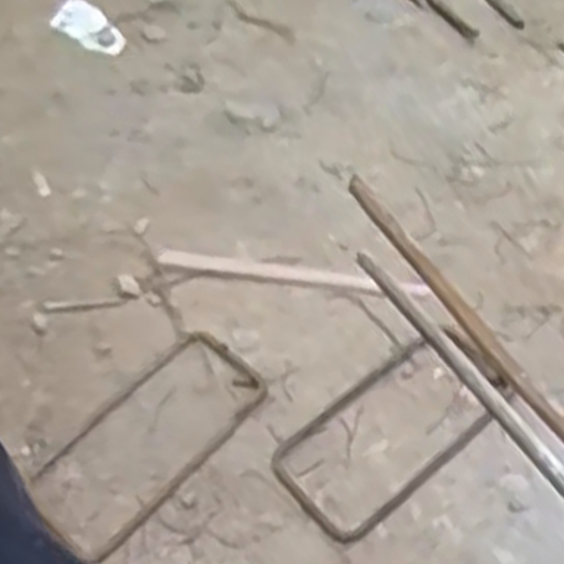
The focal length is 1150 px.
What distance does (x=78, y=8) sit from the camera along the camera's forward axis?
93.2 cm

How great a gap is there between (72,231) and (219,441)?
7.96 inches

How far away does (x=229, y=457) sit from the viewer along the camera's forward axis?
0.696 meters

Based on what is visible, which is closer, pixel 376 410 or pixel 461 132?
pixel 376 410

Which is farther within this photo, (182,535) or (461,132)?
(461,132)

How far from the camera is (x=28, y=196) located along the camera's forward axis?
2.760ft

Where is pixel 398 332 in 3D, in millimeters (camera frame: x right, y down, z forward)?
(73, 32, 719)

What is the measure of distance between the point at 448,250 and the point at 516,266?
1.79 inches

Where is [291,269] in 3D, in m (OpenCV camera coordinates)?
(0.007, -0.008, 0.766)

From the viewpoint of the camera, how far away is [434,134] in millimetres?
813

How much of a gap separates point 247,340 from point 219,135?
173mm

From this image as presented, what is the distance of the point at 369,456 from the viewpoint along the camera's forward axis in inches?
26.49

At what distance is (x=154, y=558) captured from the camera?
67.3 cm

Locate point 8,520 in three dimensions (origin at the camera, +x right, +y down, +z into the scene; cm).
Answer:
(-6.5, 5.6, 28.6)

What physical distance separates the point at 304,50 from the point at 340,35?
1.17 inches

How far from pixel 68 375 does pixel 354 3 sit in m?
0.375

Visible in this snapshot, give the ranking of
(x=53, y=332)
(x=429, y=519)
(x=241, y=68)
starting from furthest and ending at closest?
(x=241, y=68) → (x=53, y=332) → (x=429, y=519)

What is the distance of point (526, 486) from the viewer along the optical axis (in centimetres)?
64.4

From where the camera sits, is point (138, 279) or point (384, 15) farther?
point (384, 15)

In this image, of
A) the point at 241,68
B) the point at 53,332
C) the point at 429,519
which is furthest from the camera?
the point at 241,68

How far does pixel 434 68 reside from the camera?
84.5 centimetres

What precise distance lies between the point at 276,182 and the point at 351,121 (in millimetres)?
75

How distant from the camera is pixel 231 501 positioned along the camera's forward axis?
682 mm
